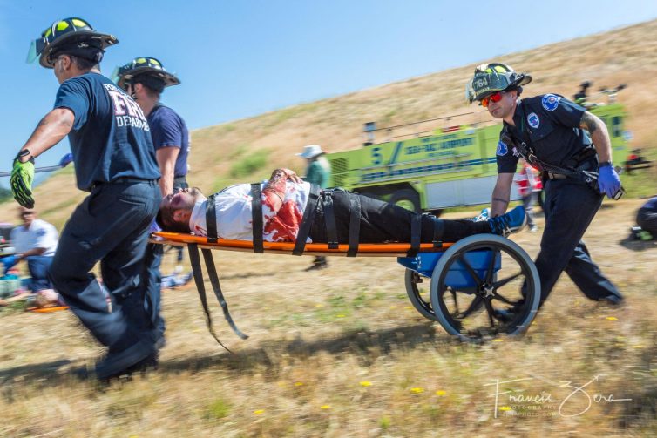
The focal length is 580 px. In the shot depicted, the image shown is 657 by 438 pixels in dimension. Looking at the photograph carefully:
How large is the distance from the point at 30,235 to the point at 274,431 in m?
5.41

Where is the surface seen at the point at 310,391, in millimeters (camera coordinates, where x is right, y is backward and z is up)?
(-94, -3045, -908)

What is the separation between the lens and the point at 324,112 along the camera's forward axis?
29766 mm

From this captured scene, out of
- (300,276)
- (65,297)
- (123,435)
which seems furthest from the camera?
(300,276)

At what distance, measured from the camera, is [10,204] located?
71.3 ft

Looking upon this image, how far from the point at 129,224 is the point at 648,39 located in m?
29.8

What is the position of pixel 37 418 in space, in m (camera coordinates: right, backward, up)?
(-1.46, -2.90, -1.00)

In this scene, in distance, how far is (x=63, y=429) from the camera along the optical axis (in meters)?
2.77

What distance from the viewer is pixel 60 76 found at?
335 centimetres

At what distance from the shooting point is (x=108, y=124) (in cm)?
317

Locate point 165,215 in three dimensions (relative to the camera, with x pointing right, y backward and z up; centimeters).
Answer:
(-103, -367, 2)

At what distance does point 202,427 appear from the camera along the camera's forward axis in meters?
2.72

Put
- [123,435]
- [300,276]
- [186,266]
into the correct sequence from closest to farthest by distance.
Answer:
[123,435]
[300,276]
[186,266]

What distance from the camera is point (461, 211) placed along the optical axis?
44.7 feet

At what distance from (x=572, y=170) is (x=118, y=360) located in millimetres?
3071

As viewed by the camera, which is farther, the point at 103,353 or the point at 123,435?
the point at 103,353

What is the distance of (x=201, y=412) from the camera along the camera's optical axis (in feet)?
9.37

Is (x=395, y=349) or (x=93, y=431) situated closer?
(x=93, y=431)

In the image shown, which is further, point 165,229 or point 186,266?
point 186,266

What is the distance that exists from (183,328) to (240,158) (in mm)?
21716

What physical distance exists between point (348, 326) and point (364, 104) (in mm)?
26026

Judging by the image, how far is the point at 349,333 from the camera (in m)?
4.18

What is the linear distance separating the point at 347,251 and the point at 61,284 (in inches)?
65.5
